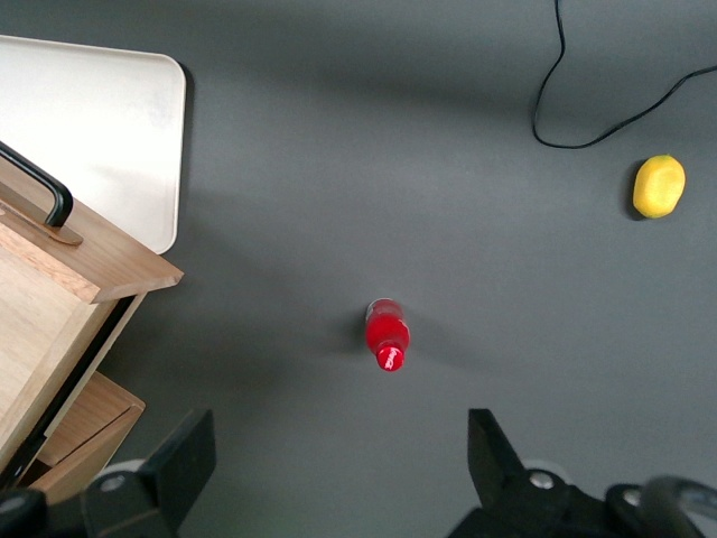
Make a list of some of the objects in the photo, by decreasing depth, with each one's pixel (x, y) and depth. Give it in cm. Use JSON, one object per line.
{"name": "white tray", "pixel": [105, 123], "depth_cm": 58.4}
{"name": "yellow lemon", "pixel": [659, 185], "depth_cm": 55.6}
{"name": "red bottle", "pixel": [388, 334], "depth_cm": 47.4}
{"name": "wooden box", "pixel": [63, 306], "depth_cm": 40.7}

